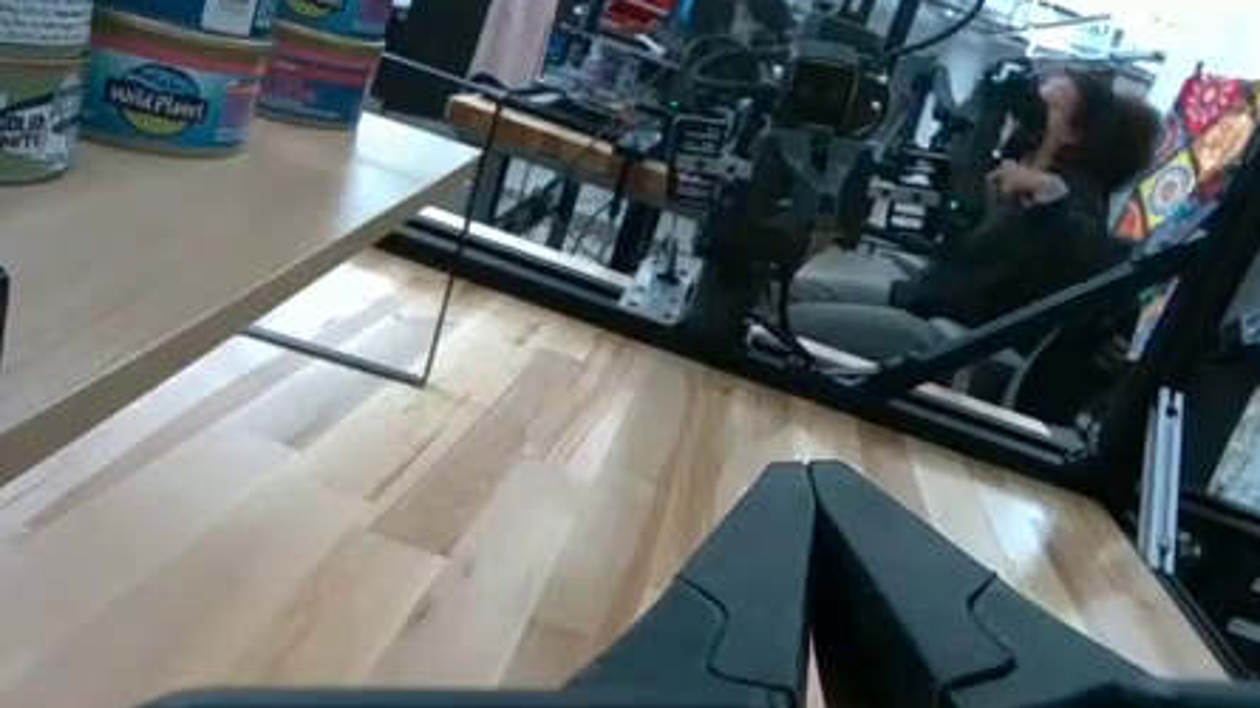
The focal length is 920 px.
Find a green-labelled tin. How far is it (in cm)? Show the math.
Location: (9, 97)
Edges: (4, 182), (9, 58)
Size in pixels = sqrt((9 - 4)^2 + (182 - 58)^2) = 124 px
True size: about 3.3 cm
Depth = focal length * true size / size in pixels = 920 * 3.3 / 124 = 24.5 cm
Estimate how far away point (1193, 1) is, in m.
4.224
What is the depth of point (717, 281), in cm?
76.6
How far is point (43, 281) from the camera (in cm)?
20.9
